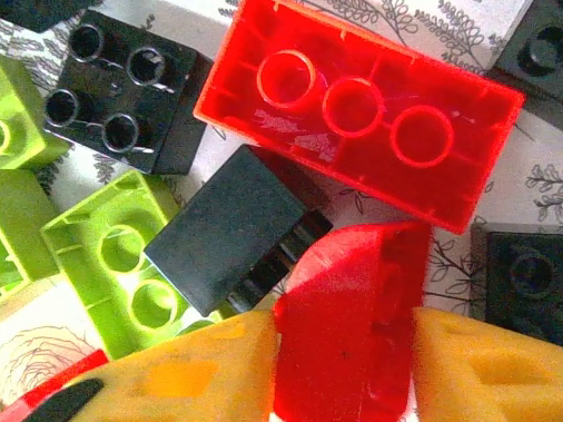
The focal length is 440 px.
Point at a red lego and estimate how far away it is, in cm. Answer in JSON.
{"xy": [410, 128], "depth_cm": 9.3}
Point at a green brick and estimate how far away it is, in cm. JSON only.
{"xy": [15, 141], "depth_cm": 11.2}
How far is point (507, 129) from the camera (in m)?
0.087
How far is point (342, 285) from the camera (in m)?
0.081
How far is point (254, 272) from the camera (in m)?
0.089
